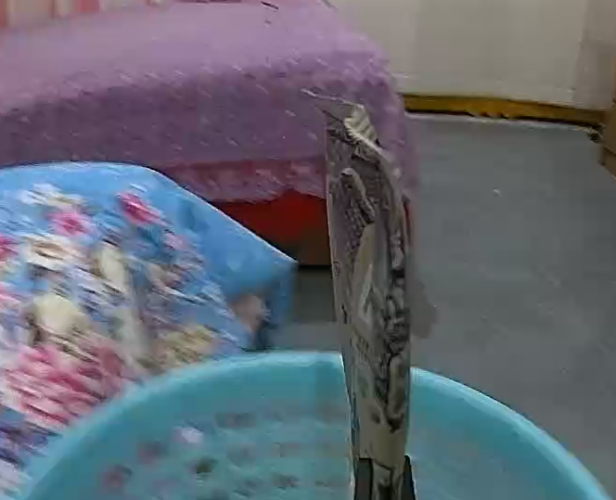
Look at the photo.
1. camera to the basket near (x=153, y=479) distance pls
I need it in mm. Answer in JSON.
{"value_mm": 257}
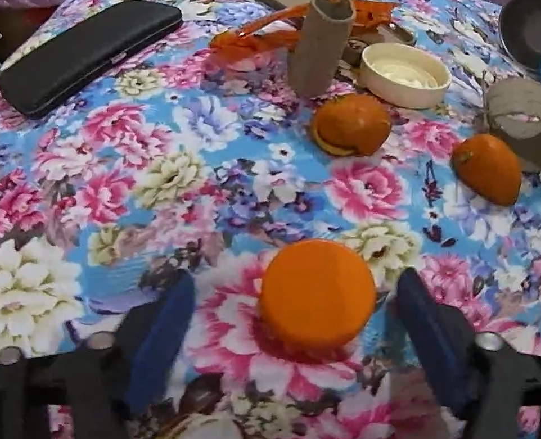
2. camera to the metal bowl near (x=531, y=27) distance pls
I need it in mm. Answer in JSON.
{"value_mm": 224}
